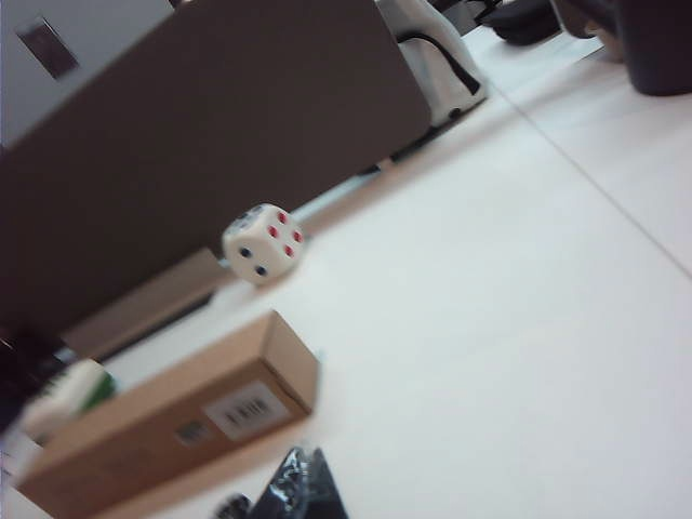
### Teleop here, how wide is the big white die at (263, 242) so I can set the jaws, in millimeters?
Around 108 millimeters across.

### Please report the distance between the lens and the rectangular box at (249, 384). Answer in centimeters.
It's roughly 38.0 centimeters from the lens.

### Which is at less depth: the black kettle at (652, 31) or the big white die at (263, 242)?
Going with the black kettle.

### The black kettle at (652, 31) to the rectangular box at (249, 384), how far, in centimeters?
Looks like 46.5 centimeters.

